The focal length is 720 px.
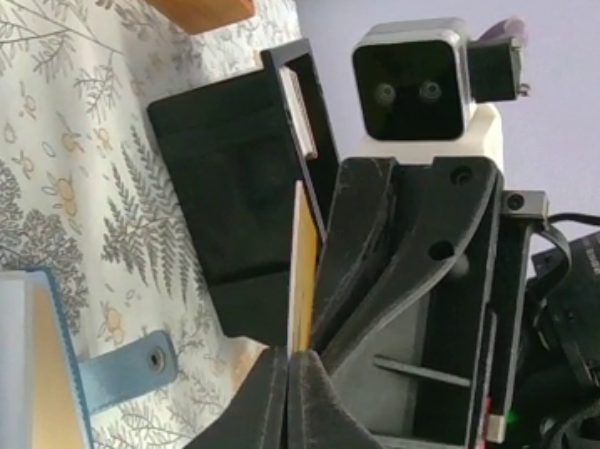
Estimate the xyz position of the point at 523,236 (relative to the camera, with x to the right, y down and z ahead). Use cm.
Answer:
(8.0, 0.4, 25.8)

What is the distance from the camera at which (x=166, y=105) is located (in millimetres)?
397

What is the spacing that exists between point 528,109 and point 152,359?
0.67 meters

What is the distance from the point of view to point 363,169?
263 mm

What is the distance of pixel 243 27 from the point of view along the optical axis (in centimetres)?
63.4

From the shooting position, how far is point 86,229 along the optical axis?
12.32 inches

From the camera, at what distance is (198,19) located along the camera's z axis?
1.558ft

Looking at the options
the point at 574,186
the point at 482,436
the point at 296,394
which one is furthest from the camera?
the point at 574,186

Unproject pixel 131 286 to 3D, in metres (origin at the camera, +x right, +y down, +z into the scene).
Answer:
(-0.080, 0.029, 0.338)

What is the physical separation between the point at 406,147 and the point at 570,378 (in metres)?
0.14

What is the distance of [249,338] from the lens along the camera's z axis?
0.43 meters

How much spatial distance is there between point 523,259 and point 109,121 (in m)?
0.21

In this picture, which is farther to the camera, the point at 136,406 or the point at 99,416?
the point at 136,406

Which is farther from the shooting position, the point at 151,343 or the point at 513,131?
the point at 513,131

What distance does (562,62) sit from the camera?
2.719 feet

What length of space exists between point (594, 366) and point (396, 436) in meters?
0.14

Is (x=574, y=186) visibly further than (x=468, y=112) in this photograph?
Yes

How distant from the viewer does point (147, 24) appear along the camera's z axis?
433 millimetres

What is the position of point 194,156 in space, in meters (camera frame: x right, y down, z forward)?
(-0.058, -0.037, 0.402)

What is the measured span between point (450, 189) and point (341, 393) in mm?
86

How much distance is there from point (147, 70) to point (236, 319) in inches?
6.03

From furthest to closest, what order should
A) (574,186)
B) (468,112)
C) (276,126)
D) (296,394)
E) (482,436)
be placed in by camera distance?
(574,186), (276,126), (468,112), (482,436), (296,394)

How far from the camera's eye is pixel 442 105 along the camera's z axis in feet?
0.91
